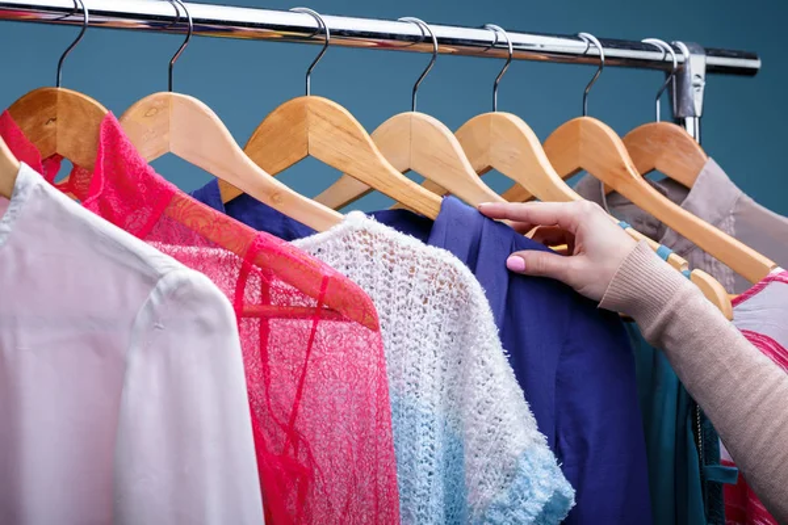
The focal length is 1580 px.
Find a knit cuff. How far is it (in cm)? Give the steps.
Location: (642, 286)
Opposite edges: (617, 311), (665, 263)
Size in pixels = sqrt((665 - 617)^2 + (311 - 263)^2) = 68 px
True size: about 6.3 cm
Depth = focal length * true size / size in pixels = 1580 * 6.3 / 68 = 146.4 cm
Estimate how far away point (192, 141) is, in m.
1.439
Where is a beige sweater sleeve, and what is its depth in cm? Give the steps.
Location: (713, 369)
Opposite edges: (632, 251), (787, 521)
Size in pixels = sqrt((787 - 632)^2 + (521 - 251)^2) = 311 px
True size: about 28.7 cm
Depth = focal length * true size / size in pixels = 1580 * 28.7 / 311 = 145.8 cm
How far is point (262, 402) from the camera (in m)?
1.328
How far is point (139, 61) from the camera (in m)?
2.266
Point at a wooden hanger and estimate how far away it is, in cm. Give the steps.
Location: (628, 183)
Opposite edges: (562, 125), (762, 277)
Size in pixels = sqrt((762 - 562)^2 + (277 - 125)^2) = 251 px
True size: about 27.1 cm
Depth = focal length * true size / size in pixels = 1580 * 27.1 / 251 = 170.6 cm
